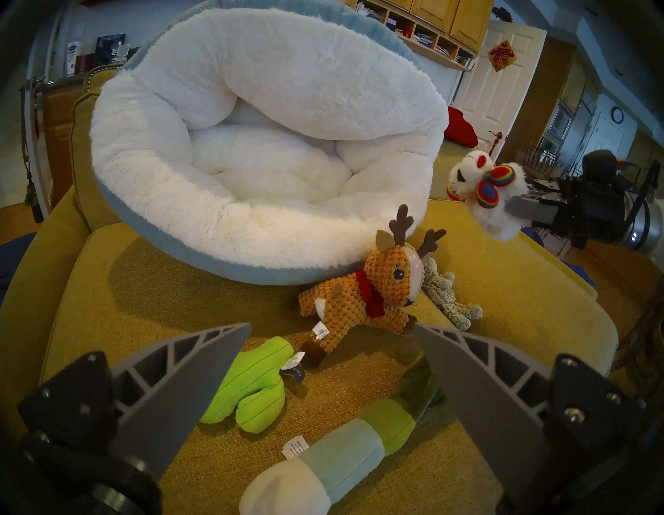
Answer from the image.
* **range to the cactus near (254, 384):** 213 mm.
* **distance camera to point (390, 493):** 181 mm.
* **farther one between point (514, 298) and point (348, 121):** Point (514, 298).
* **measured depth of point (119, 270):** 318 mm.
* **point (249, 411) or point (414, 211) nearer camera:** Point (249, 411).
